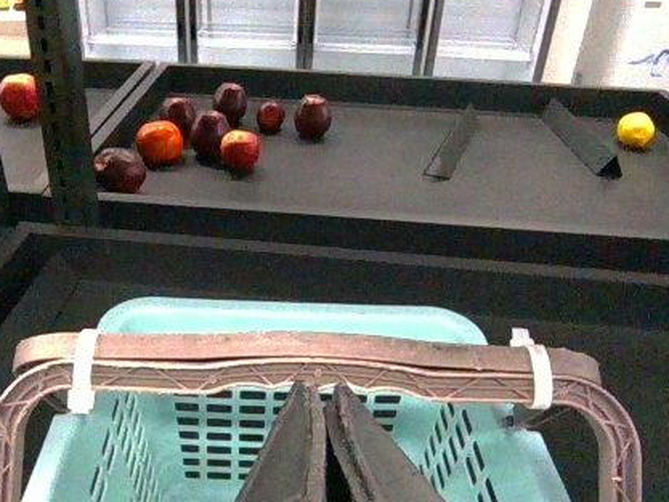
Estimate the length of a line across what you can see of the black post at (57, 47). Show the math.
True span ~ 5.7 cm
Edges: (31, 51), (80, 44)
Span in the image = sqrt((80 - 31)**2 + (51 - 44)**2) = 49 px
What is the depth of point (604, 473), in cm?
27.9
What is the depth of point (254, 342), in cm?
27.5
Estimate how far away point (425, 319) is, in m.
0.474
